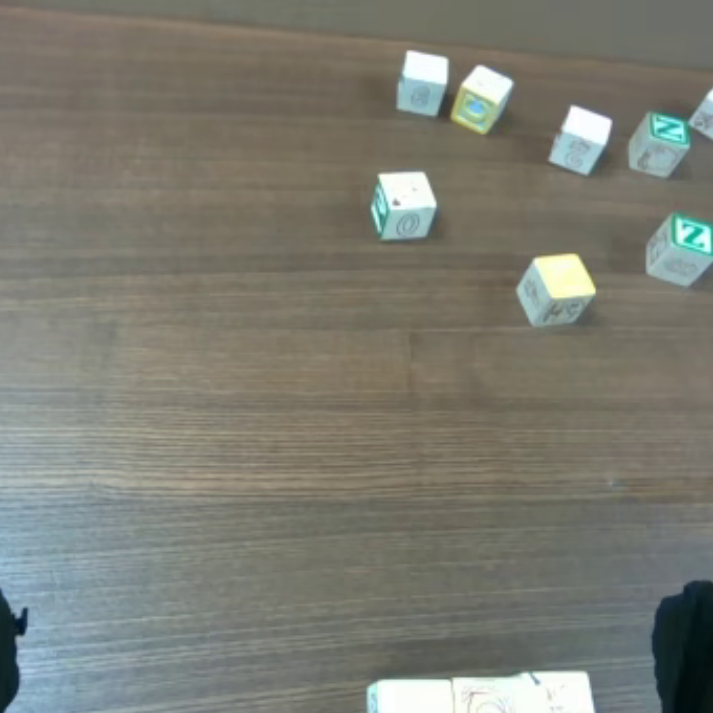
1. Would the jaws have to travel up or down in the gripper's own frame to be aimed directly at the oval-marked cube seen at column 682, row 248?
down
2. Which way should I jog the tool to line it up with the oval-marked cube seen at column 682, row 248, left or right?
right
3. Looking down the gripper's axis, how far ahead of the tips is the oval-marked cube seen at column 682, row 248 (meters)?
0.346
